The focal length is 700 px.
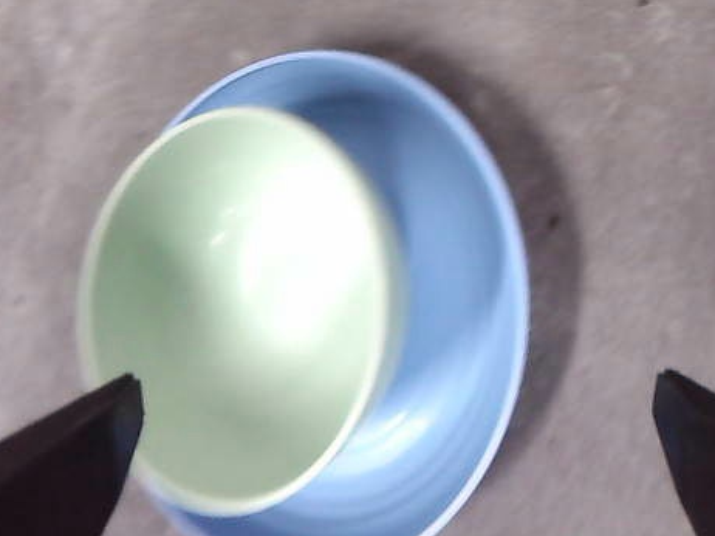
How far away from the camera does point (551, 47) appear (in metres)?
0.251

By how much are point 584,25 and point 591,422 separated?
141 millimetres

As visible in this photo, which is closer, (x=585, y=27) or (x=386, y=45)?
(x=585, y=27)

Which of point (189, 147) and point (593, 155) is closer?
point (593, 155)

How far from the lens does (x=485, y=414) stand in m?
0.249

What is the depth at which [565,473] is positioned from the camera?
246 millimetres

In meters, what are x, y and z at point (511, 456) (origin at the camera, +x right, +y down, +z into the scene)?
(0.056, 0.069, 0.257)

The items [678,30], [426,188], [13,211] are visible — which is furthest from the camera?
[13,211]

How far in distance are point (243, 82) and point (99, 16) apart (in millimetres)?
135

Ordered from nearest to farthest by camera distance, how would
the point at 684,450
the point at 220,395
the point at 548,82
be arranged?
1. the point at 684,450
2. the point at 548,82
3. the point at 220,395

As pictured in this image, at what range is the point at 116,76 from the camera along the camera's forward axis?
369 millimetres

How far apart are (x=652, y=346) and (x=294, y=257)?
0.149 metres

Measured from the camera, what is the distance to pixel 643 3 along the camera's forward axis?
0.237m

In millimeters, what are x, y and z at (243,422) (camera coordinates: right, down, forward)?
(-45, 62, 288)

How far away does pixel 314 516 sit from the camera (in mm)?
290

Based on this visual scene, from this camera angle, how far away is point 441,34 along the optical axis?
274 millimetres

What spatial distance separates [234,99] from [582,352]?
177mm

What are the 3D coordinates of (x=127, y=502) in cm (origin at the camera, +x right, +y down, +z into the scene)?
(-11.1, 11.3, 35.4)

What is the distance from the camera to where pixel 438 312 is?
270 mm

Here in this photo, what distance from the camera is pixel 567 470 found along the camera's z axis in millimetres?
246

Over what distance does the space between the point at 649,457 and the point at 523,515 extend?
1.98 inches

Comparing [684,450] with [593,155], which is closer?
[684,450]

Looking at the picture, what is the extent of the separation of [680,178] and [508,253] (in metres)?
0.062
